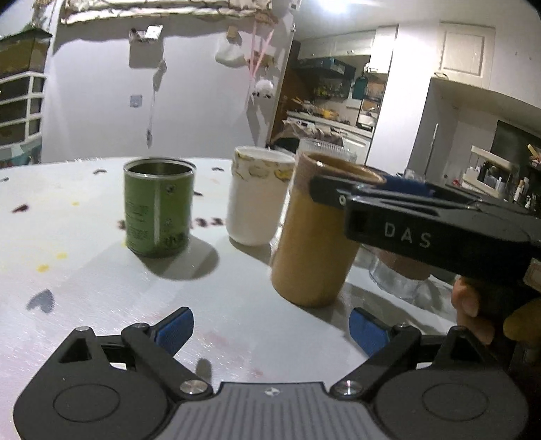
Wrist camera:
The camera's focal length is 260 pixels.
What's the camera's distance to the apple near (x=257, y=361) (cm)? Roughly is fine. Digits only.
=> not in this picture
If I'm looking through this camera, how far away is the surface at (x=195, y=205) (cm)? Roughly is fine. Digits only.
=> 36
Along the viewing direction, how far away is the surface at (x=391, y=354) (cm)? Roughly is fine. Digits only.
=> 7
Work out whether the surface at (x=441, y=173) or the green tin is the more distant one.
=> surface at (x=441, y=173)
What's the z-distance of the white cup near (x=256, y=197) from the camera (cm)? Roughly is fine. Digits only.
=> 26
